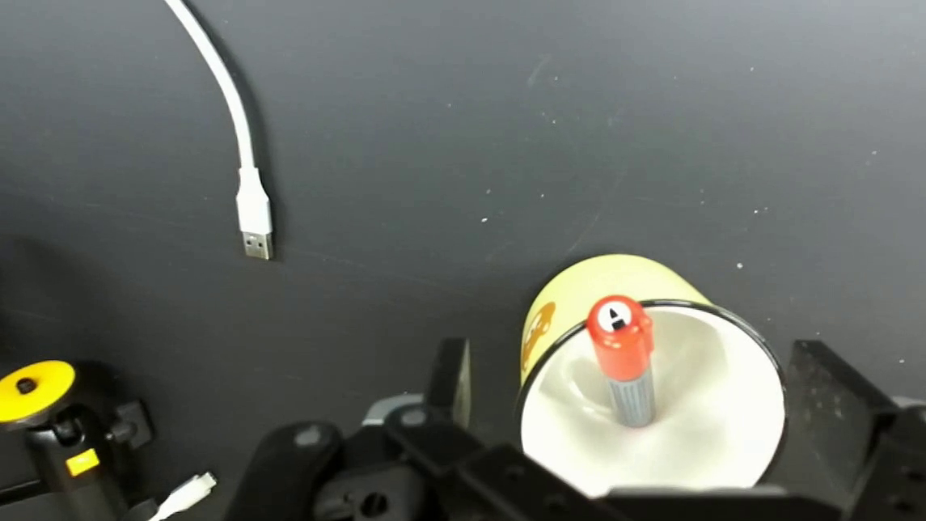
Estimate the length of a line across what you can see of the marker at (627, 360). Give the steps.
Physical size ≈ 1.7 cm
Edges: (598, 361), (650, 360)
Apparent size = √((650 − 598)² + (361 − 360)²) = 52 px
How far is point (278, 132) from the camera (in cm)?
25.9
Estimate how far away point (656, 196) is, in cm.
27.2
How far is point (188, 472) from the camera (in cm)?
31.3
